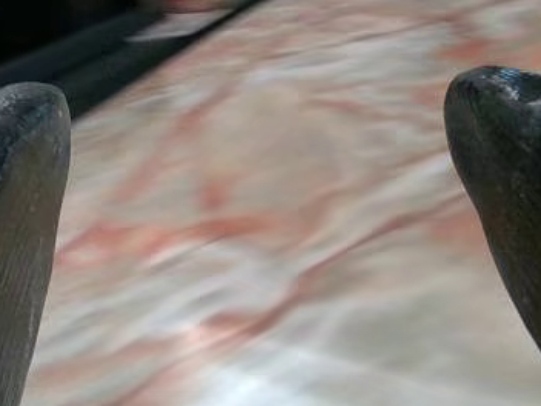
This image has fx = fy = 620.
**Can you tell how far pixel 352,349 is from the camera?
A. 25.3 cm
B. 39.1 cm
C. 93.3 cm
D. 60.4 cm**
A

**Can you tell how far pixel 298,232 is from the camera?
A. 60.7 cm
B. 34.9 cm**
B

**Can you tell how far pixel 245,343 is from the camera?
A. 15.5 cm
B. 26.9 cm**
B

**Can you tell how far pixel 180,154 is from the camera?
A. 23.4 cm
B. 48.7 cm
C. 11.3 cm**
B

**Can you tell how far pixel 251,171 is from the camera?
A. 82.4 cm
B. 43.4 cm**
B

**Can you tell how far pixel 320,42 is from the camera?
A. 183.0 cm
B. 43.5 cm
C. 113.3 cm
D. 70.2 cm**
D

